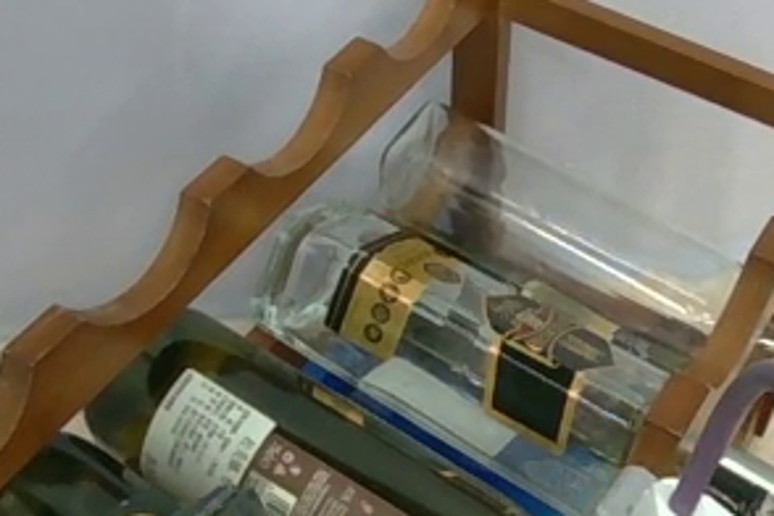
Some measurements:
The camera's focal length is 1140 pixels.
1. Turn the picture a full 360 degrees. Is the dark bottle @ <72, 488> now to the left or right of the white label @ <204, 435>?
left
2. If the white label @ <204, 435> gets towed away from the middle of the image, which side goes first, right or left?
left
